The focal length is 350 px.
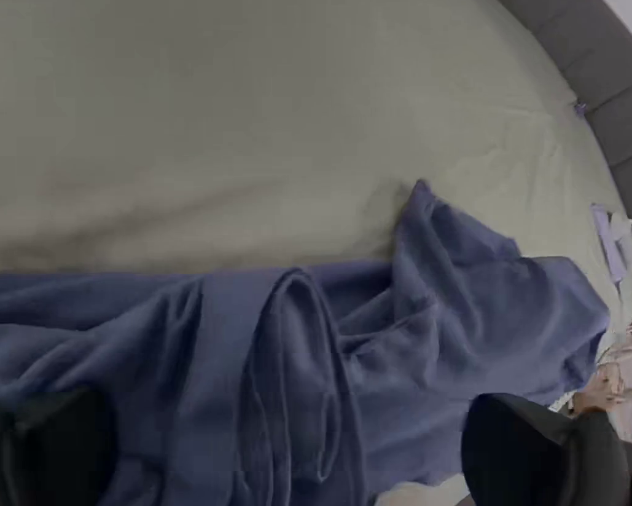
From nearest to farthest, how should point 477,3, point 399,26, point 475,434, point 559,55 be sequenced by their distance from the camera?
point 475,434 < point 399,26 < point 477,3 < point 559,55

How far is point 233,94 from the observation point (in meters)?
0.176

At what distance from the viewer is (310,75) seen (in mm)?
215

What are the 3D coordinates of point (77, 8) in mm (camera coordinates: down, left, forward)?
(-143, 139, 138)

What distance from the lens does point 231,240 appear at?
149 mm

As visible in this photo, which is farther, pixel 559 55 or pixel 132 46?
pixel 559 55

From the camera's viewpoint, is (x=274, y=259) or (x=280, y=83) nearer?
(x=274, y=259)

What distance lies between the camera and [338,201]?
0.190m

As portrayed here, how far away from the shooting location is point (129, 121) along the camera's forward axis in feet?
0.455

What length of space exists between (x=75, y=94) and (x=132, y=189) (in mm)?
61

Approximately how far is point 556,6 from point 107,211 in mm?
1191

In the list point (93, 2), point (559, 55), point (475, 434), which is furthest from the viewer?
point (559, 55)

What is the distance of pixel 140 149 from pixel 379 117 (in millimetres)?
169

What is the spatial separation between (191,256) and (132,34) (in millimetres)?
136

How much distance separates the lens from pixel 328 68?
9.00 inches

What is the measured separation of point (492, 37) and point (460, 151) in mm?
447

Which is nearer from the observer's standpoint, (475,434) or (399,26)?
(475,434)

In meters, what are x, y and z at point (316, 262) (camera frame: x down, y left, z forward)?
(0.005, 0.000, 0.168)

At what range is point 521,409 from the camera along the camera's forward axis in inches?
2.96

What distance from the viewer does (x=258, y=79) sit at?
7.46 inches

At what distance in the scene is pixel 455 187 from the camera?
26.3 centimetres

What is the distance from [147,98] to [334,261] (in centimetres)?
12.5

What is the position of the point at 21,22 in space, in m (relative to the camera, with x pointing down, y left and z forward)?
(-0.128, 0.163, 0.117)
